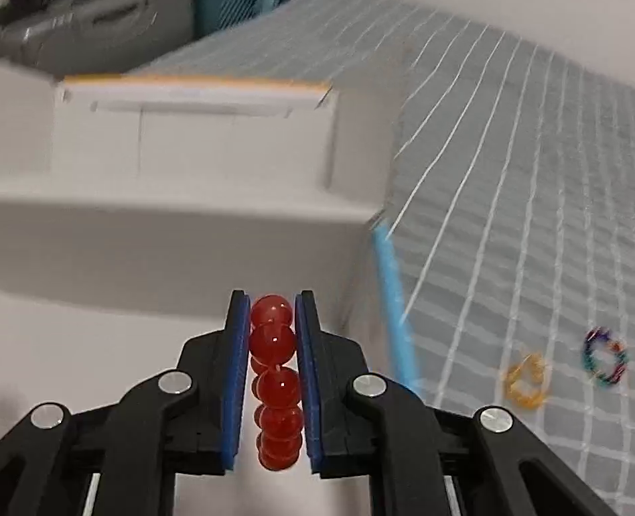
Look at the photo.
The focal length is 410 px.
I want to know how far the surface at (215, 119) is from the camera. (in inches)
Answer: 17.1
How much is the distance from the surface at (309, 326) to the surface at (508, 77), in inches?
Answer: 36.2
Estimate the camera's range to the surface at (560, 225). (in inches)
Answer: 19.2
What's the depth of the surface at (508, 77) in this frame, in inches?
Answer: 31.4
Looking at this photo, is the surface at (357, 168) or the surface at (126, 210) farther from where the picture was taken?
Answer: surface at (357, 168)
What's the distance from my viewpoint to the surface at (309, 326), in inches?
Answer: 4.0
